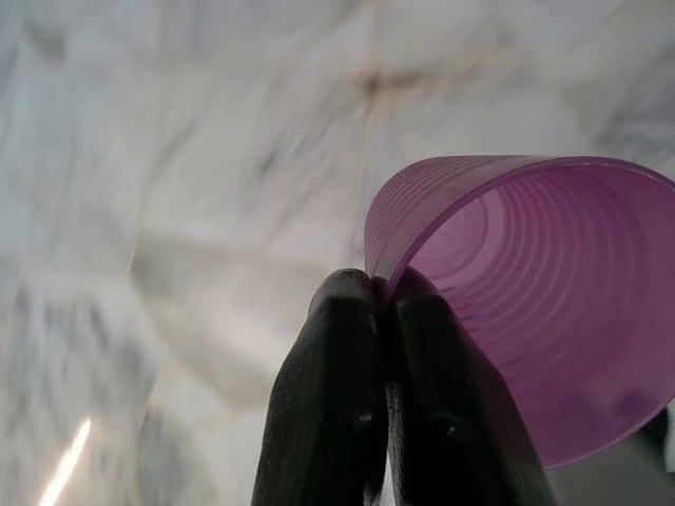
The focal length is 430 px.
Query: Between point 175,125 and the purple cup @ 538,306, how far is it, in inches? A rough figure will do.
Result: They're about 32 inches apart.
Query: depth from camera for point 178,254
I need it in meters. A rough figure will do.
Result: It's 0.80 meters away.
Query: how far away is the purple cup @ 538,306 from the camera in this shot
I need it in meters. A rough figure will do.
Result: Looks like 0.15 meters.
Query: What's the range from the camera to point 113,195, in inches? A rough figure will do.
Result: That's 32 inches.
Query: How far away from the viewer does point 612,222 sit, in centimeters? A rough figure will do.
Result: 12 centimeters.
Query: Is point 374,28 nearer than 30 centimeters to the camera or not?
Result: no
